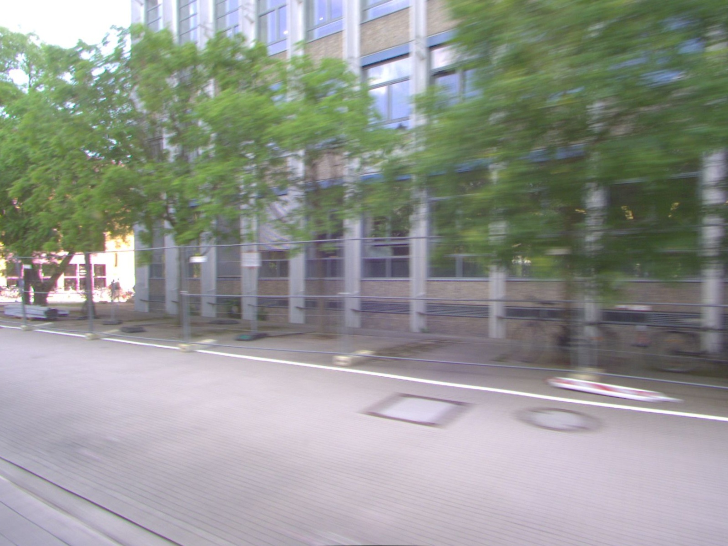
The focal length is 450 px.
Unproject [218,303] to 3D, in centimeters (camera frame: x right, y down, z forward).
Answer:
(-681, 138, 2112)

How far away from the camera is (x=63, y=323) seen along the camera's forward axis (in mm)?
13334

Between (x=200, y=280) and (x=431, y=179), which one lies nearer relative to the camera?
(x=431, y=179)

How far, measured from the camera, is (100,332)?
10651 millimetres

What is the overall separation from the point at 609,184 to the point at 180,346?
7.68m

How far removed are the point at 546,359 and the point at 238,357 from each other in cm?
523

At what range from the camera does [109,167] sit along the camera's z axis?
32.7 feet

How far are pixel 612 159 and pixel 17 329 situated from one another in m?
14.5

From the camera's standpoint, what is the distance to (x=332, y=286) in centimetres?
1741

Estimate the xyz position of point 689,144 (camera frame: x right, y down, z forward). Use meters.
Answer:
(3.29, -1.25, 4.47)

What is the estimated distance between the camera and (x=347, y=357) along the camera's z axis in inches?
279

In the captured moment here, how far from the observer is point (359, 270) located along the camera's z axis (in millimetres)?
16812

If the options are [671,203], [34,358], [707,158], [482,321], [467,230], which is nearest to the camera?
[707,158]

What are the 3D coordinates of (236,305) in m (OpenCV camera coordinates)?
(-5.68, 1.41, 20.11)

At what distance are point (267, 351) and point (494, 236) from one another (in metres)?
4.99

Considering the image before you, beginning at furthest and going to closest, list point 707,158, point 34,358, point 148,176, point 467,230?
point 148,176 > point 34,358 > point 467,230 > point 707,158

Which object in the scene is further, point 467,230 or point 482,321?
point 482,321

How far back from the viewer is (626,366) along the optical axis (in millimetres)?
7382

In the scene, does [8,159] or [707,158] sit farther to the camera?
[8,159]

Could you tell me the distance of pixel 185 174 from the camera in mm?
10770

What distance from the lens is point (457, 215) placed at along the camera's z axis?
20.9ft

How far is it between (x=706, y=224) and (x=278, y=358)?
6.40m

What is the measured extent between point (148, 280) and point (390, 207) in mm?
21109
